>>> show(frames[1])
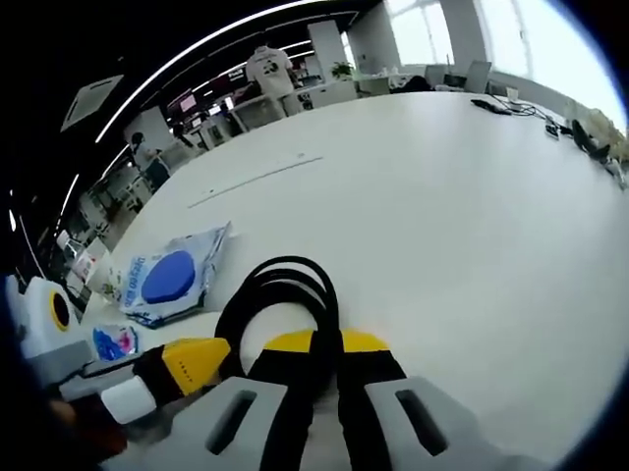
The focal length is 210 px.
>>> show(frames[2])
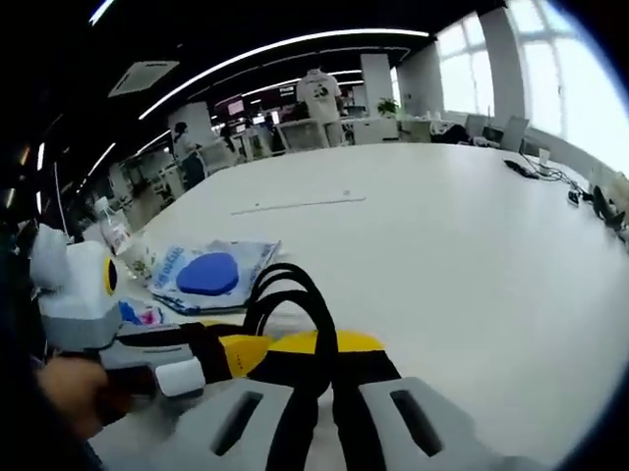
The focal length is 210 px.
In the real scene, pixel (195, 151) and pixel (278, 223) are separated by 303.4 cm, point to point.
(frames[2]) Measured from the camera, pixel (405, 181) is 43.9 cm away.
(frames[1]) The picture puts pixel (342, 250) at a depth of 17.9 cm.
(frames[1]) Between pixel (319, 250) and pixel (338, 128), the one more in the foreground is pixel (319, 250).
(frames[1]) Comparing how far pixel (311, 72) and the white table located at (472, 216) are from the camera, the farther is pixel (311, 72).
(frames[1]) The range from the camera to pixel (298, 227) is 21.8 cm.
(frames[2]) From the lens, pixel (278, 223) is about 36.2 cm away.
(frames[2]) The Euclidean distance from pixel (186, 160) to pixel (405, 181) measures 331.0 cm.
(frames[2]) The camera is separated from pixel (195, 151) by 243.0 cm.
